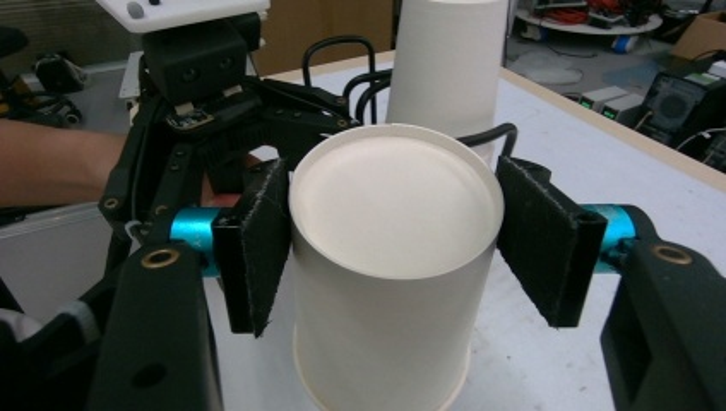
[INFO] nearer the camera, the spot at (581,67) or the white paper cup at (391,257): white paper cup at (391,257)
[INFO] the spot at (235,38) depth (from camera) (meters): 0.18
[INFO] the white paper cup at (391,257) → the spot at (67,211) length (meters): 1.56
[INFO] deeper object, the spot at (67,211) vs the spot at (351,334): spot at (67,211)
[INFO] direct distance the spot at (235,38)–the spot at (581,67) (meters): 2.64
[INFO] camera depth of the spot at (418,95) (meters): 0.20
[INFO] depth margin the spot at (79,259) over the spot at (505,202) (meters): 1.02
